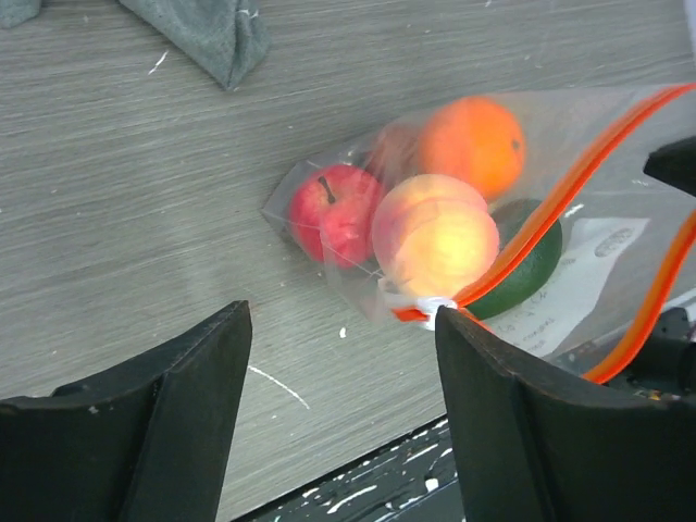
Input: Turn the picture upside down. Is the orange at pixel (472, 140) now to the left or right of the red fruit at pixel (334, 203)?
Output: left
Input: Reading the scene left to right like a line of text, which comes first, the red fruit at pixel (334, 203) or the orange at pixel (472, 140)?
Output: the red fruit
